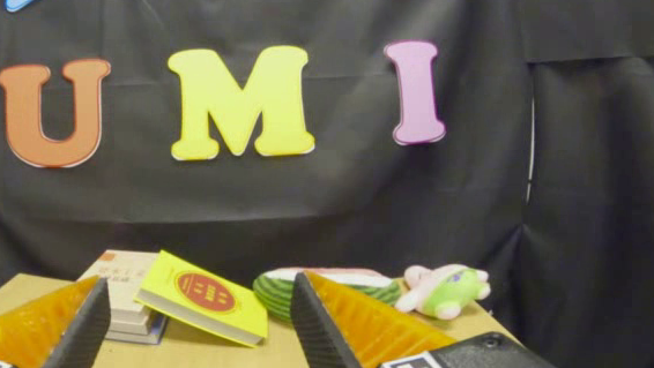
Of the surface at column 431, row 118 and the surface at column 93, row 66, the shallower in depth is the surface at column 93, row 66.
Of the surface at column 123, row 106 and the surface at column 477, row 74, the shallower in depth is the surface at column 123, row 106.
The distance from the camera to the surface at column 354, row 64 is 860 millimeters.
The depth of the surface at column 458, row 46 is 917 millimeters.
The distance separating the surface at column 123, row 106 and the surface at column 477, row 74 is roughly 943 millimeters.
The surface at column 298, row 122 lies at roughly 851 millimeters from the camera.
